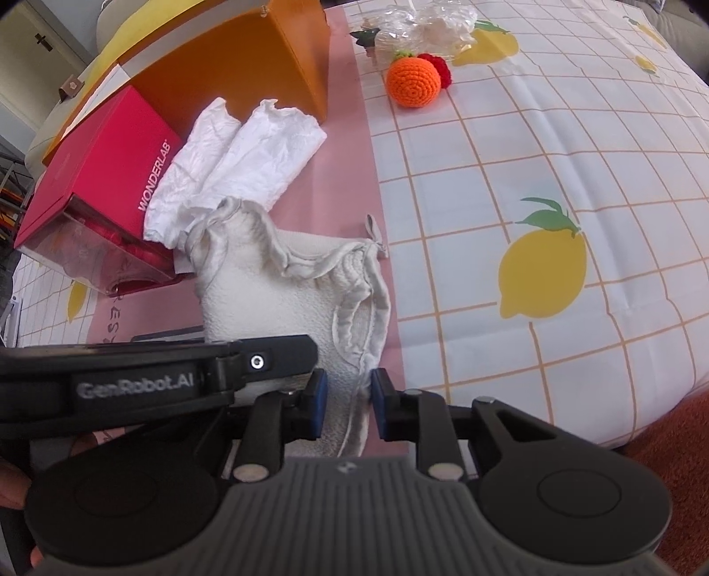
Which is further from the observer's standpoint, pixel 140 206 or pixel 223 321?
pixel 140 206

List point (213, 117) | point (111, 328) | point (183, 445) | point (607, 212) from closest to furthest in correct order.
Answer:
point (183, 445)
point (607, 212)
point (213, 117)
point (111, 328)

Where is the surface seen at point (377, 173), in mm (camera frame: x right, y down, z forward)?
(19, -84, 211)

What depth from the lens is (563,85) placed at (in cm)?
19.5

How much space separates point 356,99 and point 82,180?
0.717 feet

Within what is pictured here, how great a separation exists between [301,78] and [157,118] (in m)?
0.115

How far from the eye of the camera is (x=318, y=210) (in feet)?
0.700

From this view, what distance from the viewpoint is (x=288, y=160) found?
0.213 m

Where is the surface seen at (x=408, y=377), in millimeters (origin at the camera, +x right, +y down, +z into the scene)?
(29, 39, 160)

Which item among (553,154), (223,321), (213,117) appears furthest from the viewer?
(213,117)

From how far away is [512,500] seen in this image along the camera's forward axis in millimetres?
46

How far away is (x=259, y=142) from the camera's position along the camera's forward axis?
21.0 cm

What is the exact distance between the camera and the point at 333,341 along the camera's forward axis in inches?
5.73

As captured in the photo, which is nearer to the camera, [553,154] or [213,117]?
[553,154]

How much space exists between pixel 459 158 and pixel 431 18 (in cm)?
13.3

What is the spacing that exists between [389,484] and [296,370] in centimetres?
7.2

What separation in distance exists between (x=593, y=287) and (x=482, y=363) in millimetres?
78

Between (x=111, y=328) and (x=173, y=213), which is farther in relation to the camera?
(x=111, y=328)

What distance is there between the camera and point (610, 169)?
16.2cm

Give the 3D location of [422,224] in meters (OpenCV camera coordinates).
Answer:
(0.043, -0.044, 0.189)

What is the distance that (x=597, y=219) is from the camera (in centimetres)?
15.6

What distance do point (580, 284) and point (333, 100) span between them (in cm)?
23.9

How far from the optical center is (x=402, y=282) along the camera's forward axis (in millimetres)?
180
